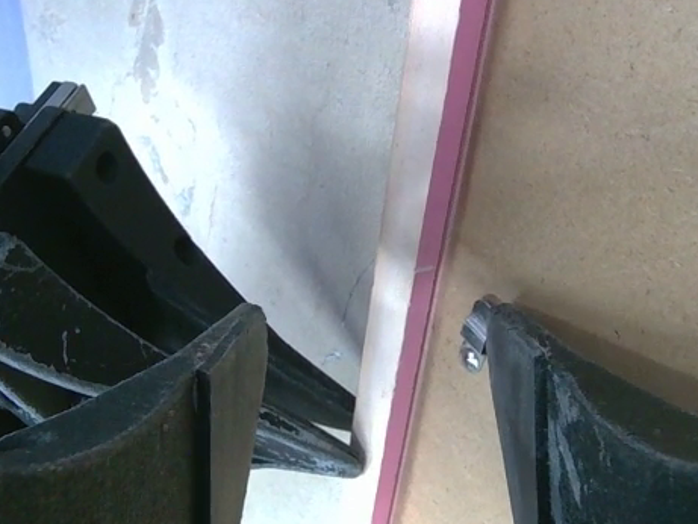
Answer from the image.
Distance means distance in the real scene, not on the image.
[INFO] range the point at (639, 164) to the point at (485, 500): 105 mm
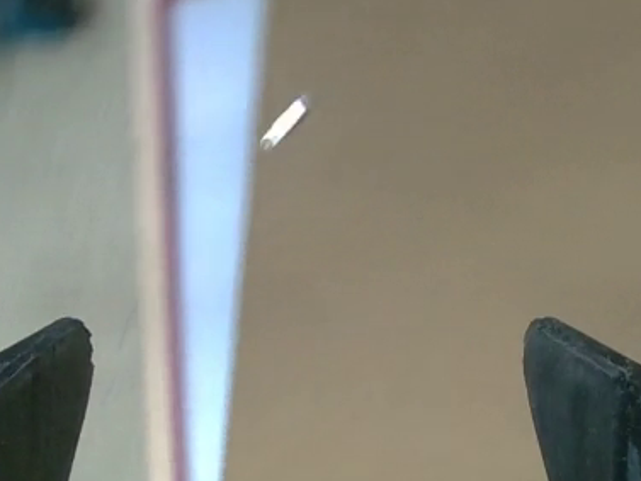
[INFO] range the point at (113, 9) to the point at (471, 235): 240 mm
